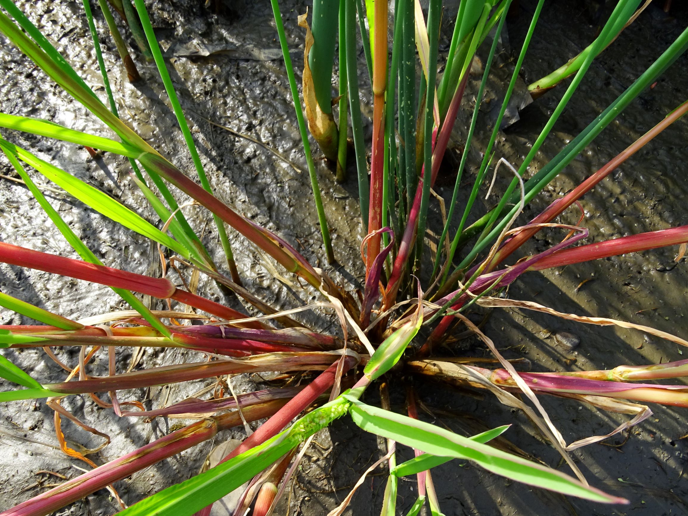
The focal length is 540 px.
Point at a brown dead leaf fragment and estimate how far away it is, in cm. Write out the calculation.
Location: (312, 107)
Edges: (299, 17), (329, 159)
Size in the image = sqrt((329 - 299)^2 + (159 - 17)^2) = 145 px
True size ≈ 6.5 cm
Distance = focal length * true size / size in the image = 540 * 6.5 / 145 = 24.2 cm
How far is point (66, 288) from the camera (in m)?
0.267
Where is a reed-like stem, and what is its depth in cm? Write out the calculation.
Location: (195, 371)
Edges: (47, 387), (335, 357)
Size in the image = sqrt((335 - 47)^2 + (387 - 357)^2) = 290 px
True size ≈ 9.4 cm
Distance = focal length * true size / size in the image = 540 * 9.4 / 290 = 17.5 cm
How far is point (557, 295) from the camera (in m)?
0.251
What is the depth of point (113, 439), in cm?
23.4
